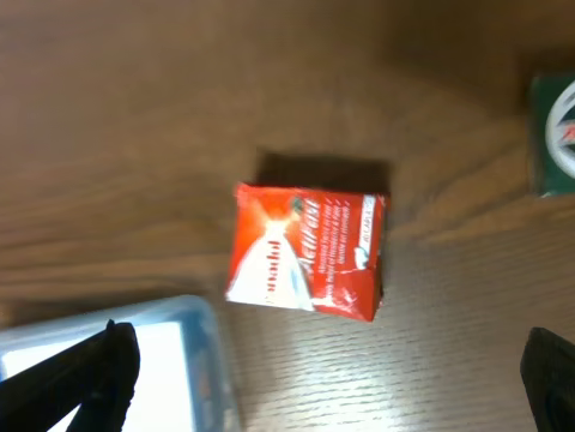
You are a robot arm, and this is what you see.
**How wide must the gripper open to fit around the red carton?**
around 0.084 meters

